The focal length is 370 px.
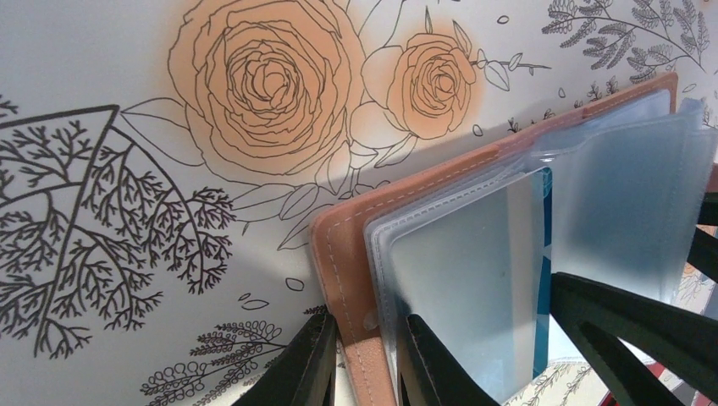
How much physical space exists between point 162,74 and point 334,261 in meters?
0.05

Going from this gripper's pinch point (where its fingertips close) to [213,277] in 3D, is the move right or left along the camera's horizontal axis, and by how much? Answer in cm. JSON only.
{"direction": "left", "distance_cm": 3.4}

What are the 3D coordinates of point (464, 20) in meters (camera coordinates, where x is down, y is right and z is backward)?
(-0.046, 0.026, -0.093)

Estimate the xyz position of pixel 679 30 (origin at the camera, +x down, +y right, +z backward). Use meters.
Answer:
(-0.067, 0.124, -0.141)

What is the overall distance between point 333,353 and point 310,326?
0.01 metres

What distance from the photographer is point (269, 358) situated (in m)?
0.09

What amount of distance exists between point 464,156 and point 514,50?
0.03 metres

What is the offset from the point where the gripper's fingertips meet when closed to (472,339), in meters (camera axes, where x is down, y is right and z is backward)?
(0.008, 0.033, -0.017)

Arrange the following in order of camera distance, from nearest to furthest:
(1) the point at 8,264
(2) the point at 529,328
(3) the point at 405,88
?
1. (1) the point at 8,264
2. (3) the point at 405,88
3. (2) the point at 529,328

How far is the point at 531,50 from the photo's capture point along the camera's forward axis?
0.349 ft

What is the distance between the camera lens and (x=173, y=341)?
3.10 inches

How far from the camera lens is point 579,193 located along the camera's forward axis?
0.12m

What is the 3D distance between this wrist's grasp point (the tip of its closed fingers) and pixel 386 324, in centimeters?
0.7

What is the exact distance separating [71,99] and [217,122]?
0.02 metres

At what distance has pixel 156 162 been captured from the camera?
68 mm

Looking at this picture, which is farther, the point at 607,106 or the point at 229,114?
the point at 607,106

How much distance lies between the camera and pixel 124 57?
0.06m

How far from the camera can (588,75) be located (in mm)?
122

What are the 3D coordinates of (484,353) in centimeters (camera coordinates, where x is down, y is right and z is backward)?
(4.9, 4.0, -11.8)

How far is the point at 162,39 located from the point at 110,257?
0.136 feet

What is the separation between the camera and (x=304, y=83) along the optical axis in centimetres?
7.7

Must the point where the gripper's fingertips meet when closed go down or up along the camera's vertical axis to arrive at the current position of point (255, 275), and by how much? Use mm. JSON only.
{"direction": "up", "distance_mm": 18}

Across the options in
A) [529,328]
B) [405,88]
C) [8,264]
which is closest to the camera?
[8,264]

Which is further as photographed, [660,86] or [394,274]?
[660,86]

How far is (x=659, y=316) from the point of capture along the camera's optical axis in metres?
0.09

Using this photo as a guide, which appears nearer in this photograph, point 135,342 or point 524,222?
point 135,342
